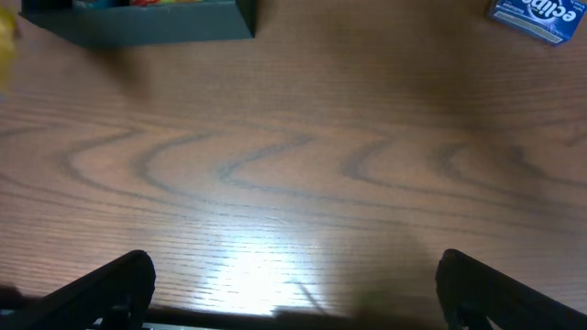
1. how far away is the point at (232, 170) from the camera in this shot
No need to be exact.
33 centimetres
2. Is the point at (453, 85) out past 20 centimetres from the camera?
Yes
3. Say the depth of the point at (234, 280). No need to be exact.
33 centimetres
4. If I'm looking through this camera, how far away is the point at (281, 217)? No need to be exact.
32 centimetres
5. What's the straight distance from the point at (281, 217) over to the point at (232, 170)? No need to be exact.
7 centimetres
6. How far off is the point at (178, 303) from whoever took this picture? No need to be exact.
33 centimetres
